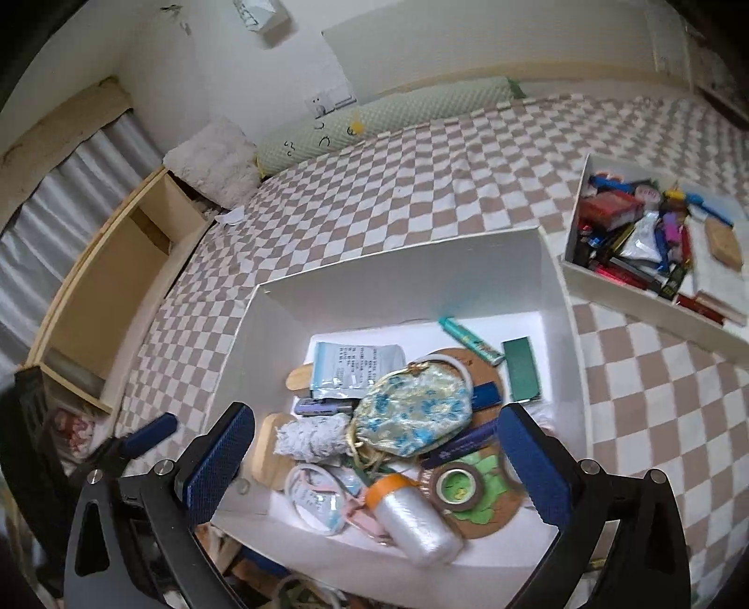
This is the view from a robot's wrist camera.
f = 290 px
Which of the tape roll or the packet seen at (352,368) could the wrist camera touch with a longer straight move?
The packet.
If a fog effect that thickens with distance were added to this image, which of the packet seen at (352,368) or the tape roll would stay more clearly visible?
The tape roll.
